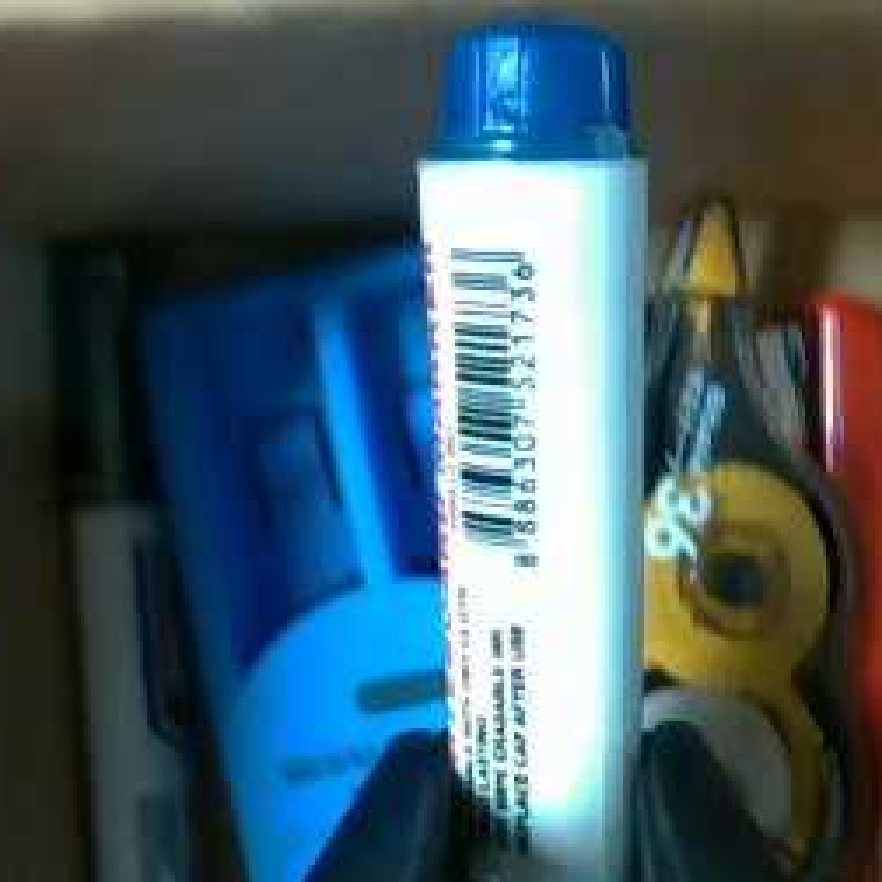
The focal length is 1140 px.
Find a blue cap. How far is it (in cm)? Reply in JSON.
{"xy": [533, 71], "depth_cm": 6.6}
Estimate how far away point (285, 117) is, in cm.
10.8
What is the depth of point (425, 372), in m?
0.157
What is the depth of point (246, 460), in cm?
15.8
